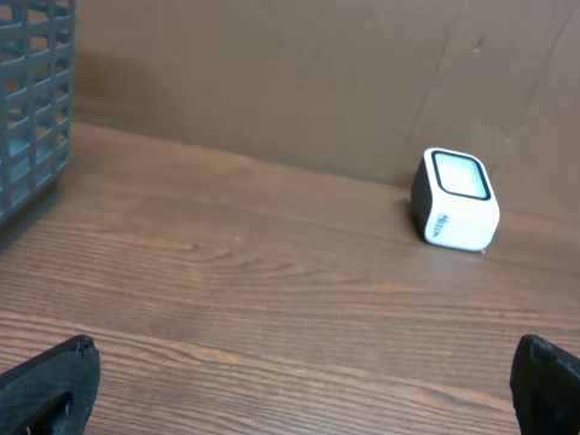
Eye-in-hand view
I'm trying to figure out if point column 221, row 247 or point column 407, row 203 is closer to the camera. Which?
Point column 221, row 247.

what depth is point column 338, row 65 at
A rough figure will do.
~54 cm.

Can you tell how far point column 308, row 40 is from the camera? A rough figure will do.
~53 cm.

